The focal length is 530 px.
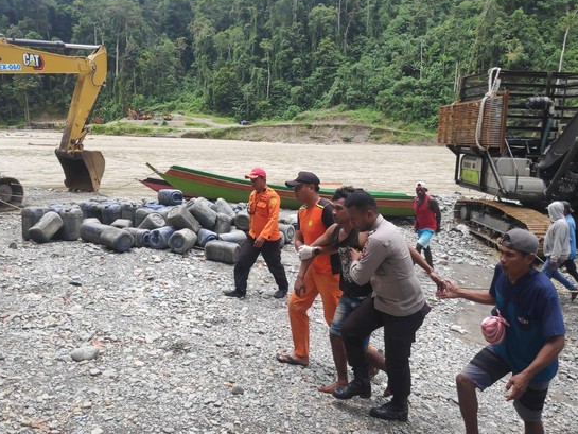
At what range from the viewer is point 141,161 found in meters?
28.5

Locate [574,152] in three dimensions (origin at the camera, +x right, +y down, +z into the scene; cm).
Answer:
(538, -122, 1011)

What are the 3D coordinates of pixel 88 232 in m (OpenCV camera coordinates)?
(-3.28, 0.26, 8.52)

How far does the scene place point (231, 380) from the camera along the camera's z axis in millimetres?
4586

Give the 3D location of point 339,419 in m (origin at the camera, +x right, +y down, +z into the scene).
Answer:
(0.40, 1.58, 4.08)

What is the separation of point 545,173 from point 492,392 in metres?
7.61

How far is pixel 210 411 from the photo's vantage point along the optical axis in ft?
13.4

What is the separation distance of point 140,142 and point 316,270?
43883mm

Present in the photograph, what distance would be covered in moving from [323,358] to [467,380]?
1.90 m

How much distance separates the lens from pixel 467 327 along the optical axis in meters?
7.09

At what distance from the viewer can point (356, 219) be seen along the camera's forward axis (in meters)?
3.73

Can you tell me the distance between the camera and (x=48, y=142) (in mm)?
41869

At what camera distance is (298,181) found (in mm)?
4705

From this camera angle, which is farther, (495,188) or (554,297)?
(495,188)

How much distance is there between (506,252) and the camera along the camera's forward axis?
3.23m

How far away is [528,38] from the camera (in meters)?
54.1

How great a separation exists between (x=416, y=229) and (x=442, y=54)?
61077mm

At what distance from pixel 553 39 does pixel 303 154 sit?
109 ft

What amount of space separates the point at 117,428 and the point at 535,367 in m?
2.84

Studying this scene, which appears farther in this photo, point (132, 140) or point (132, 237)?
point (132, 140)

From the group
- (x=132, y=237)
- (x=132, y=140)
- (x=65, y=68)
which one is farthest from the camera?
(x=132, y=140)

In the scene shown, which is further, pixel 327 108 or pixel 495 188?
pixel 327 108

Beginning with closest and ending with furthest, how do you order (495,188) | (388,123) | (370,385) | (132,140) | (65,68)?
(370,385) < (495,188) < (65,68) < (132,140) < (388,123)
